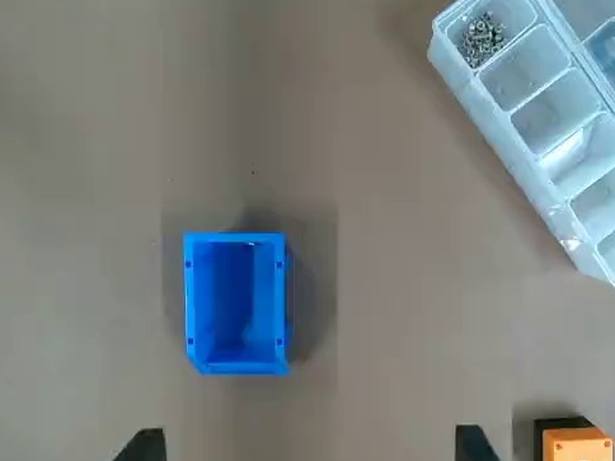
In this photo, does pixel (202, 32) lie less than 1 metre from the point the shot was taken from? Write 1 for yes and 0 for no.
1
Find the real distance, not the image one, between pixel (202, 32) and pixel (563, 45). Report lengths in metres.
roughly 0.419 metres
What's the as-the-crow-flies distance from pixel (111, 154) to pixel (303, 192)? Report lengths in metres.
roughly 0.249 metres
